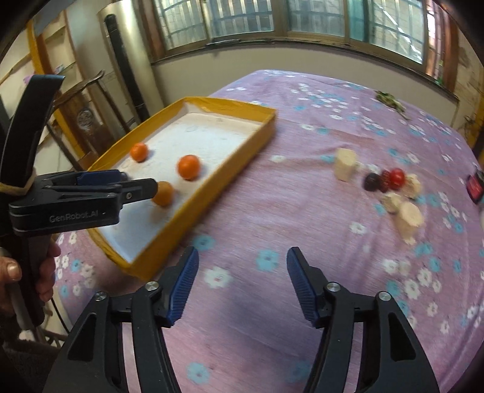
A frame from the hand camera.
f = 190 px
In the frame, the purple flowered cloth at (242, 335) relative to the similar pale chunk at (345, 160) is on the left.
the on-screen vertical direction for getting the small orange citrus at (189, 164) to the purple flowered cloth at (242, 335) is down
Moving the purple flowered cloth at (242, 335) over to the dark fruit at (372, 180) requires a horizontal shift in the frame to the right.
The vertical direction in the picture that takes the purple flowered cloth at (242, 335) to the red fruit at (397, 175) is up.
